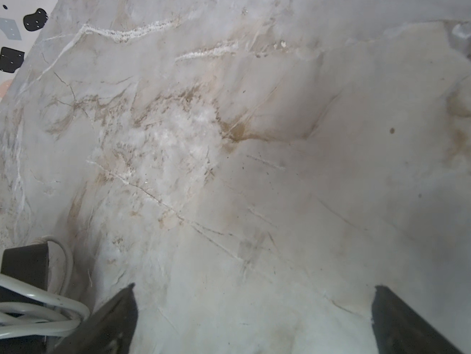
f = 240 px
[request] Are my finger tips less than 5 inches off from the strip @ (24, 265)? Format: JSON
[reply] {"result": false}
